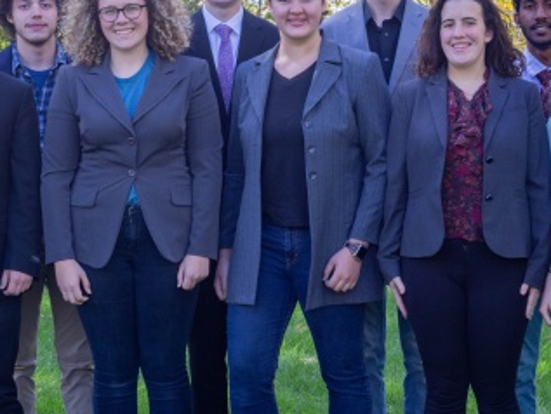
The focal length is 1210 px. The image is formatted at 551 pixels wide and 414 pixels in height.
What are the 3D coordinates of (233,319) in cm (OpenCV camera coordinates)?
(-18, 49, 527)

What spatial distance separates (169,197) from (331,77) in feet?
2.81

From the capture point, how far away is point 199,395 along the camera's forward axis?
5.91 metres

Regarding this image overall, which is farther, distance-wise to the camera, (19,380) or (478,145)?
(19,380)

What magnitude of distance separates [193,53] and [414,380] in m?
1.88

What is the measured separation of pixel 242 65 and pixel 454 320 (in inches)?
58.7

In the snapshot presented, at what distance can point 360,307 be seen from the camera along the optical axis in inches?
206

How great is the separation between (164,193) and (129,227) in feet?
0.66

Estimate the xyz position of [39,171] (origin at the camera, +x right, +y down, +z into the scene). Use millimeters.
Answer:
(-1019, -154, 5259)

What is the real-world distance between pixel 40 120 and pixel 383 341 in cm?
193

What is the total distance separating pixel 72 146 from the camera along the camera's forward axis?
519 centimetres

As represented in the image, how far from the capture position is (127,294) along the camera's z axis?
5.15 meters

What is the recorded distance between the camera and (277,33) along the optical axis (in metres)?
5.86

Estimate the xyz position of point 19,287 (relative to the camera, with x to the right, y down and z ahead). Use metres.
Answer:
(-1.08, 0.34, 5.14)

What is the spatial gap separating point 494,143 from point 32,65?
89.5 inches

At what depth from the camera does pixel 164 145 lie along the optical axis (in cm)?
515

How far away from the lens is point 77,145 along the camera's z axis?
17.1 ft

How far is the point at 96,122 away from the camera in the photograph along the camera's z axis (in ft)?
16.8

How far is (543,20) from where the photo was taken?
555 centimetres
